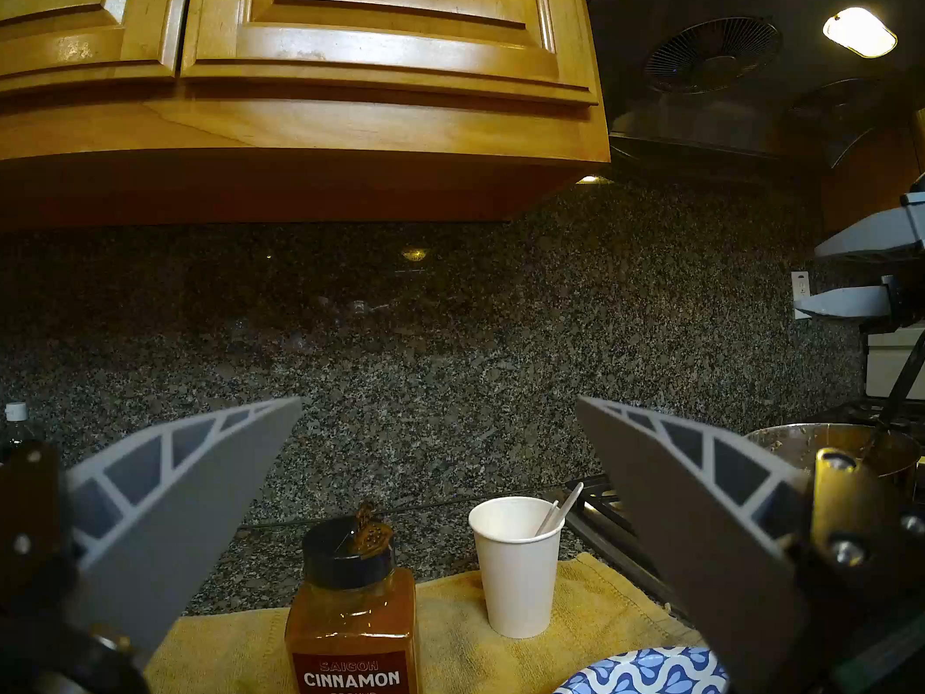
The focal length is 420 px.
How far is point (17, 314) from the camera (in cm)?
52.6
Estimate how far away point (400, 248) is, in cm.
67.5
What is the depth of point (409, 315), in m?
0.669
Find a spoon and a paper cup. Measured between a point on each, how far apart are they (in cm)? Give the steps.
Spoon: pixel (555, 518), depth ~ 36.5 cm
Paper cup: pixel (516, 563), depth ~ 33.8 cm
Offset across the image ~ 4.7 cm
Depth offset = 36.5 - 33.8 = 2.7 cm
Total distance = sqrt(offset across the image**2 + depth offset**2) = sqrt(4.7**2 + 2.7**2) = 5.4 cm
